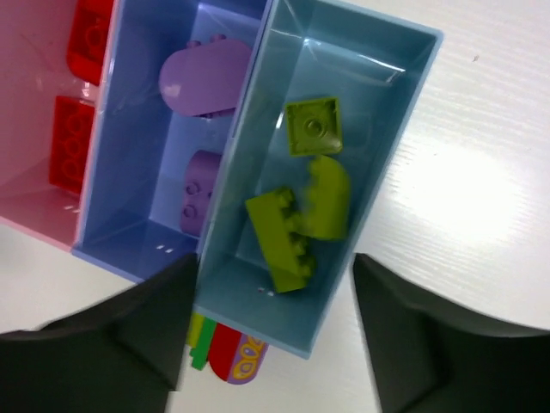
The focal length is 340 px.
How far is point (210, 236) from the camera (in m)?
0.182
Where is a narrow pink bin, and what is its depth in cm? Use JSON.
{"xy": [35, 26], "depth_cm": 20.1}
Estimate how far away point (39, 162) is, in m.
0.237
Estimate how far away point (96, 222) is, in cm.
20.4
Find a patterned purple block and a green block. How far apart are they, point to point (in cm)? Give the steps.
Patterned purple block: at (203, 167), depth: about 22.7 cm
Green block: at (314, 126), depth: about 20.7 cm
Offset across the image: about 7.6 cm
Depth offset = 22.7 - 20.7 = 2.0 cm
Distance = sqrt(offset across the image^2 + depth offset^2) = sqrt(7.6^2 + 2.0^2) = 7.9 cm
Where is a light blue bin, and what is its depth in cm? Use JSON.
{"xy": [362, 56], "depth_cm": 20.8}
